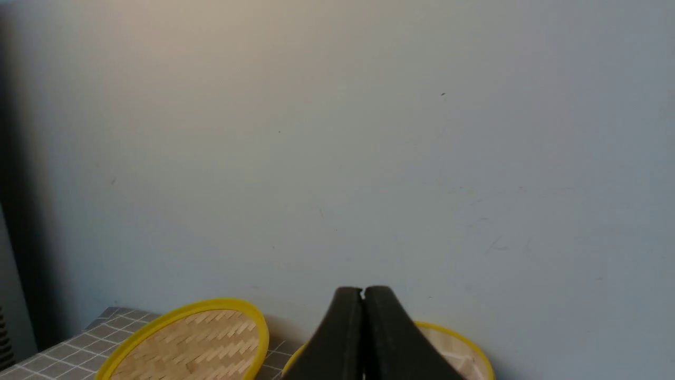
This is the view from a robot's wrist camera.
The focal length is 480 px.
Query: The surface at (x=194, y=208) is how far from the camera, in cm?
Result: 83.3 cm
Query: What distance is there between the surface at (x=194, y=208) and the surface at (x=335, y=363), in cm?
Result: 79.7 cm
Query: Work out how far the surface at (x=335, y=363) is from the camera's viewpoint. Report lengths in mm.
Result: 81 mm
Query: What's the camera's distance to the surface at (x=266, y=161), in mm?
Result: 727 mm
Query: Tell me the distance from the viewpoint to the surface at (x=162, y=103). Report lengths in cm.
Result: 79.2 cm
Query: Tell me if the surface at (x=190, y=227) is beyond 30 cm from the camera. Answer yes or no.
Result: yes
